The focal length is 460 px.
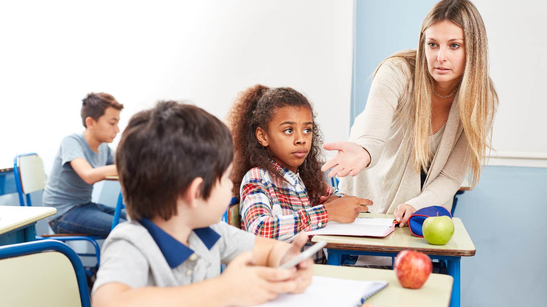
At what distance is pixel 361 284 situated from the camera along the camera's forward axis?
88 centimetres

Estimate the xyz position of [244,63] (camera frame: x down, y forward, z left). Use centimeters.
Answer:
(-70, 358, 23)

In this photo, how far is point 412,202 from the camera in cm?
165

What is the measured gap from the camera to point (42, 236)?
2.63 meters

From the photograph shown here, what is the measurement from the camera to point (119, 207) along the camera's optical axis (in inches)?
102

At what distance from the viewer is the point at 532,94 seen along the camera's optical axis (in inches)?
111

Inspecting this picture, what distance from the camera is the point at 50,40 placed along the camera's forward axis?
375 centimetres

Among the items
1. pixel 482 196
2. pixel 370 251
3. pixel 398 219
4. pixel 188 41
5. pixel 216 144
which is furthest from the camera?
pixel 188 41

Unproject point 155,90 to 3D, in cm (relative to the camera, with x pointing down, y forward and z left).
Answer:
(-51, 370, 95)

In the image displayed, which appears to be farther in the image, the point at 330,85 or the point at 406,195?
the point at 330,85

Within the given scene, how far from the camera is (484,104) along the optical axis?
5.42 ft

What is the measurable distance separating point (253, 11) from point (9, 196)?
2.40 metres

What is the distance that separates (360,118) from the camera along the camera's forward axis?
1869mm

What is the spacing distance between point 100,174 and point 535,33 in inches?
110

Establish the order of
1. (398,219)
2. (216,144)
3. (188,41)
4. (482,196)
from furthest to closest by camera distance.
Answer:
1. (188,41)
2. (482,196)
3. (398,219)
4. (216,144)

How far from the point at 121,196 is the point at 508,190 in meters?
2.36

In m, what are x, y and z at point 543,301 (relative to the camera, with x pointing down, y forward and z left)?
(0.94, 2.91, -1.70)

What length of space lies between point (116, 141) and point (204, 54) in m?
1.00

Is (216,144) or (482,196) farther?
(482,196)

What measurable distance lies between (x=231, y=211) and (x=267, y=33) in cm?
227

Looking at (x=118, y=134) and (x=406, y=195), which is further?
(x=118, y=134)

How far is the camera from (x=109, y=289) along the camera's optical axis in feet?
2.22

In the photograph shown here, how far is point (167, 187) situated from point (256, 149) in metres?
0.97
